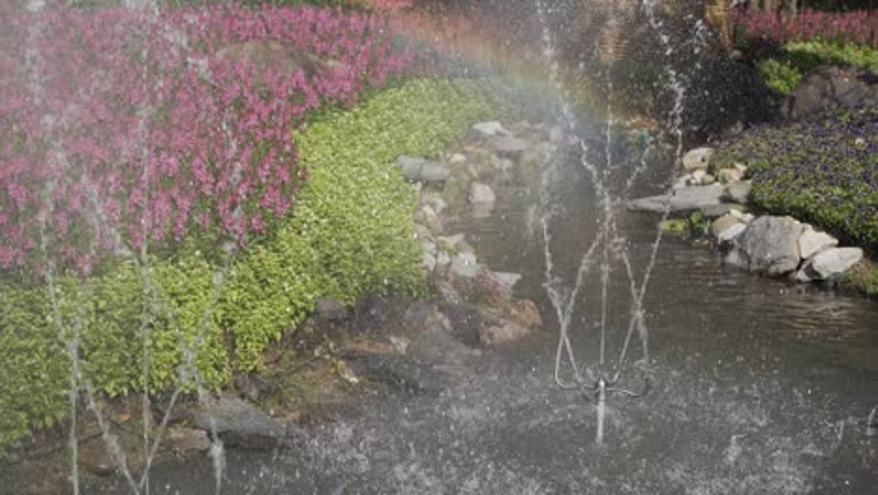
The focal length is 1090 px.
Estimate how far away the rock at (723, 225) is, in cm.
1343.8
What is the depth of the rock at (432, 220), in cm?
1318.0
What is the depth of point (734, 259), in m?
12.469
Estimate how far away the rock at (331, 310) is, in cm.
914.8
